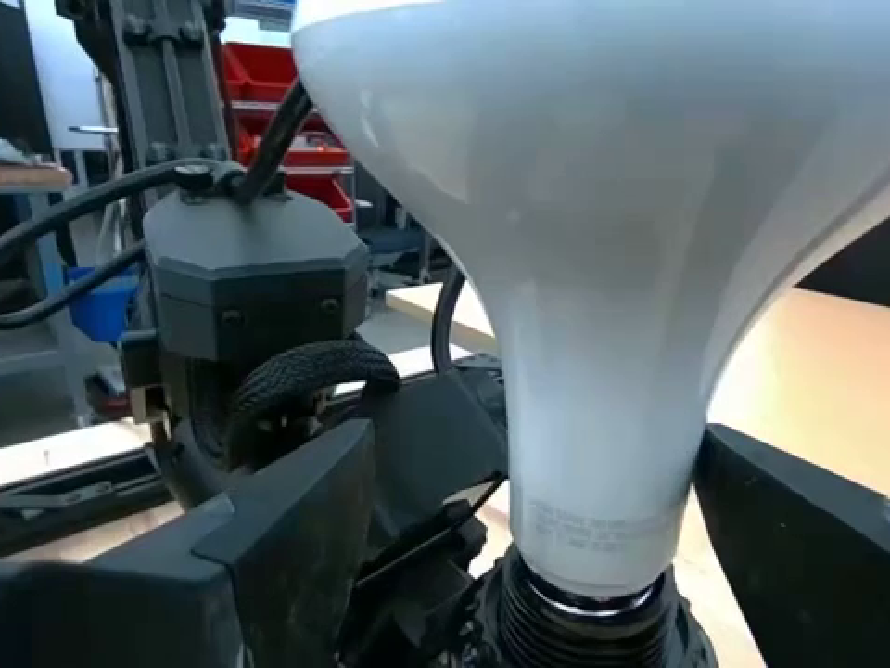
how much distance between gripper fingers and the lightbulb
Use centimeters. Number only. 6.2
